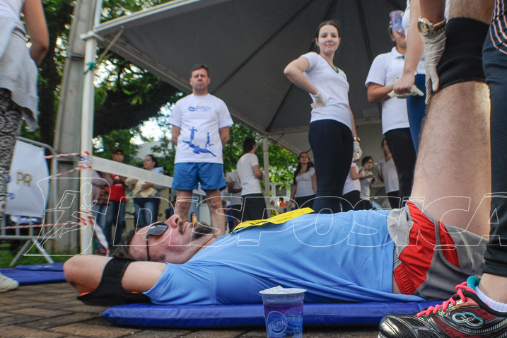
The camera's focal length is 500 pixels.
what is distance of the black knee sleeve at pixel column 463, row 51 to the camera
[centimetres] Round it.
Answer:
96 centimetres
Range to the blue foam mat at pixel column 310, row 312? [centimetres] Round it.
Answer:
95 centimetres
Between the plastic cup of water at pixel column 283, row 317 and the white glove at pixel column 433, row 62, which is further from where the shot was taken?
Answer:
the white glove
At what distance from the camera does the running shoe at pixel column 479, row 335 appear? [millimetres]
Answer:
690 millimetres
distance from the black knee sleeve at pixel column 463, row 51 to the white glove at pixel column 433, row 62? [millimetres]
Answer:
64 millimetres
